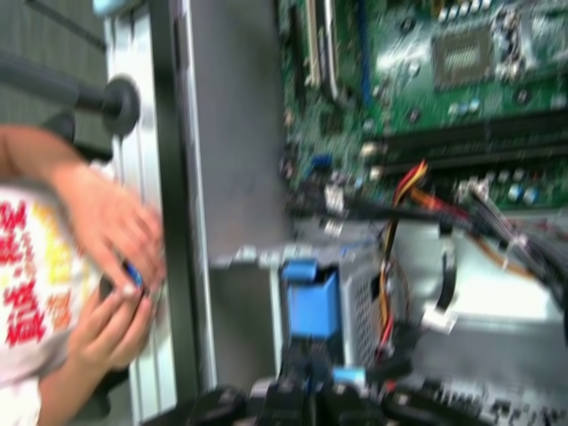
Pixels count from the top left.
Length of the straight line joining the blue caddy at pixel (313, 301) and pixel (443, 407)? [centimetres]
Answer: ~9.2 cm
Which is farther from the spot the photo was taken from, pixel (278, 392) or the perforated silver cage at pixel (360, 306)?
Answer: The perforated silver cage at pixel (360, 306)
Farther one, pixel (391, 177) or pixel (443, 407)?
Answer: Pixel (391, 177)
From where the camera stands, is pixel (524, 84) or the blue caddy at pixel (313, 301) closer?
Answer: The blue caddy at pixel (313, 301)
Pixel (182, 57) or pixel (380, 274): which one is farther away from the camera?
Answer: Pixel (380, 274)
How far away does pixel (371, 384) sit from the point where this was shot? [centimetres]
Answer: ~15.7 cm
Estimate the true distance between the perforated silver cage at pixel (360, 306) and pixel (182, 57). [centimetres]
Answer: ~18.2 cm
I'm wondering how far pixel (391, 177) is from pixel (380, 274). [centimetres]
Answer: ~8.6 cm
